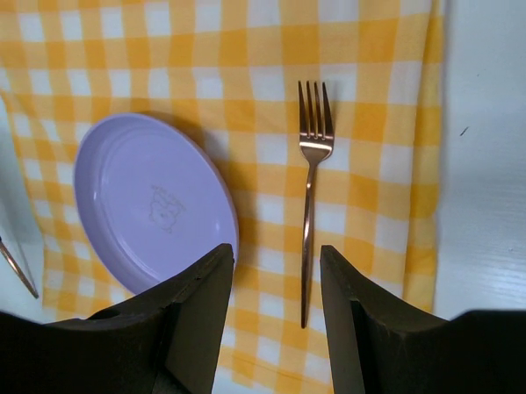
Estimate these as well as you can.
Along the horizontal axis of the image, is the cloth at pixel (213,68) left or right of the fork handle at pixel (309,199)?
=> left
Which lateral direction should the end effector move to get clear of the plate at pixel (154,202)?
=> right
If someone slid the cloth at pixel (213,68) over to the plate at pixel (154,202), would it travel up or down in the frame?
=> down
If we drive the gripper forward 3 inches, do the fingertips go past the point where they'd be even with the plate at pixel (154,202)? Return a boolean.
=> false
